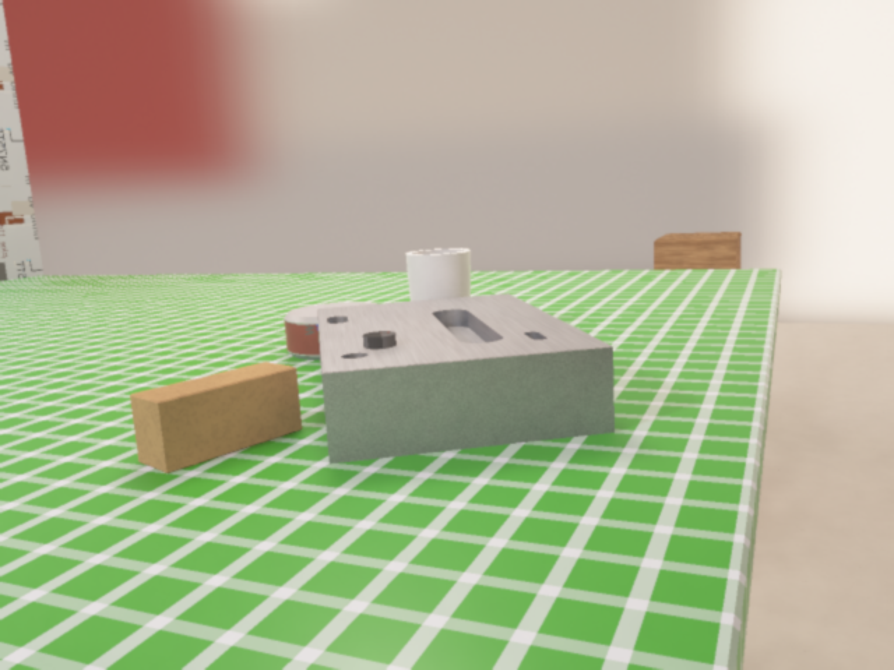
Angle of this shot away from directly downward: 79°
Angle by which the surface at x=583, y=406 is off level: 90°
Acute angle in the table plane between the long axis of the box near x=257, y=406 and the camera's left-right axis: 48°
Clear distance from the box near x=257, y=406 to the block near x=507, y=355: 14 mm
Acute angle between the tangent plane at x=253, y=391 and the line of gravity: 0°
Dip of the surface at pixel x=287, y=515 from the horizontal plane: 0°
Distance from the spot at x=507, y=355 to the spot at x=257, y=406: 137 mm
